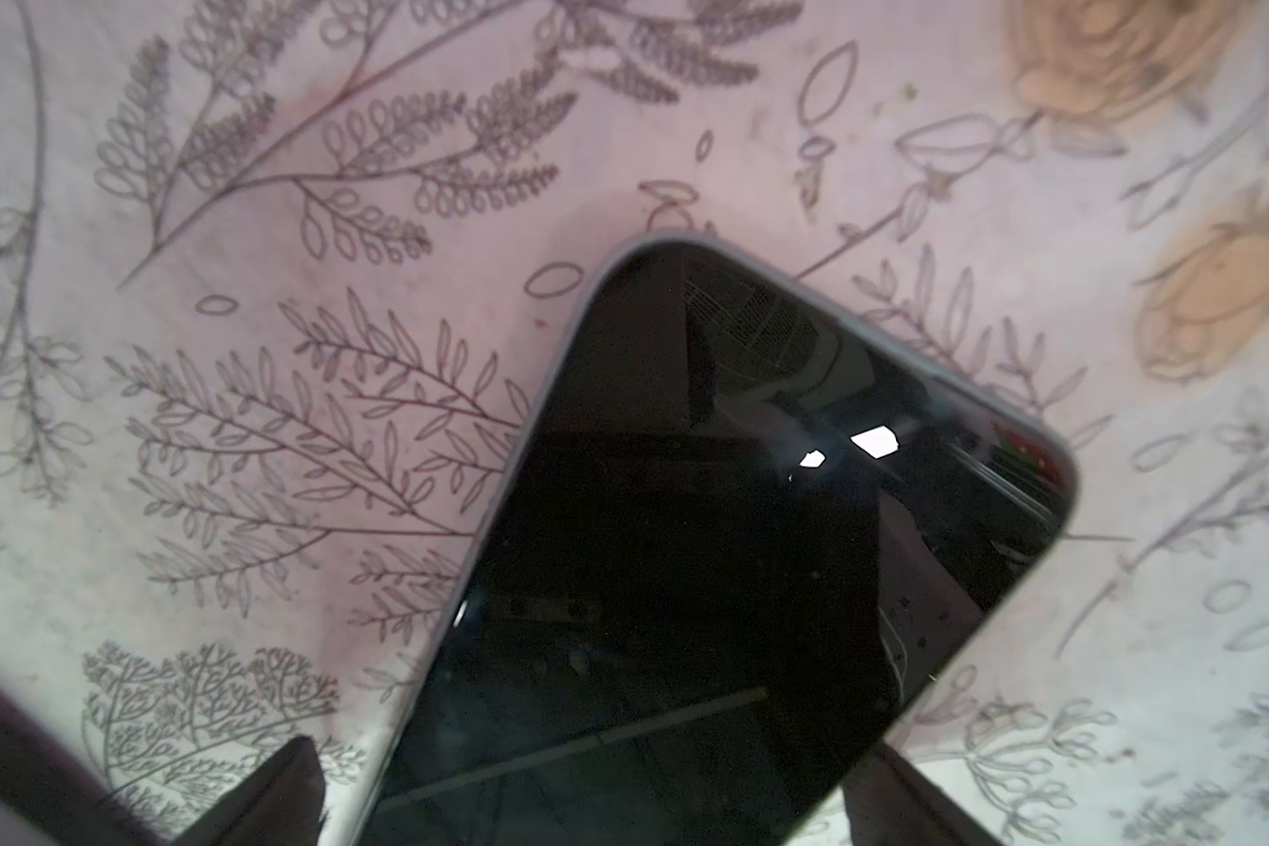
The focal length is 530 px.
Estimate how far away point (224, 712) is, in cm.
10.0
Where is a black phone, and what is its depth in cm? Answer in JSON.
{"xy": [801, 524], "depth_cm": 7.5}
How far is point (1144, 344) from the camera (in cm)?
7.4
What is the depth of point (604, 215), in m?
0.070
